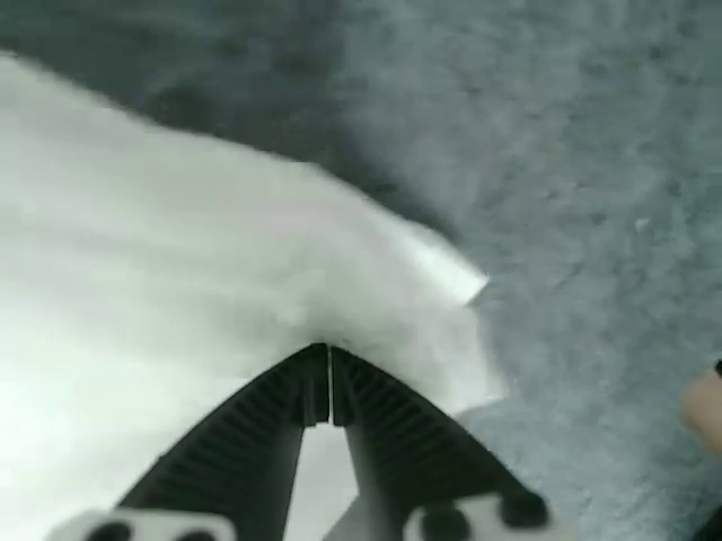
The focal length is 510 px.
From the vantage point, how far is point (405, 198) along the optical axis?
0.115 metres

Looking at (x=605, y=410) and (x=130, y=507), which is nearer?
(x=130, y=507)

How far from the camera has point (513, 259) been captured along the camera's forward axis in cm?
12.5

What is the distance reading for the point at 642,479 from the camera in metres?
0.174

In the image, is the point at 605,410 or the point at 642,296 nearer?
the point at 642,296

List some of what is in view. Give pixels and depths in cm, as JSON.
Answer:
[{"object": "white shirt", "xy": [170, 306], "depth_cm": 12.4}]

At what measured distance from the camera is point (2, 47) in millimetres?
94

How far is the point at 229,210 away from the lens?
114mm

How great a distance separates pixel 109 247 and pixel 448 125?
81 mm

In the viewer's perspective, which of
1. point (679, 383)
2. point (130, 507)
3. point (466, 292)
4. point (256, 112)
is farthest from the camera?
point (679, 383)

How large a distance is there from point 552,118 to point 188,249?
0.084 meters

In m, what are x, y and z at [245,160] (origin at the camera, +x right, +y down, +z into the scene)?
(-0.024, -0.024, 0.108)

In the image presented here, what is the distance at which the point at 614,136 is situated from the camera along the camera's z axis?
10.9 centimetres

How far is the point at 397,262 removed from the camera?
0.116 m

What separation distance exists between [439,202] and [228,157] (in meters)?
0.047

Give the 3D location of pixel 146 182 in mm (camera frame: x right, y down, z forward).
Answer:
(-46, -19, 110)

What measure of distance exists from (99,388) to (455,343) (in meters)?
0.096

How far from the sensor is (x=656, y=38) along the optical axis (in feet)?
0.322
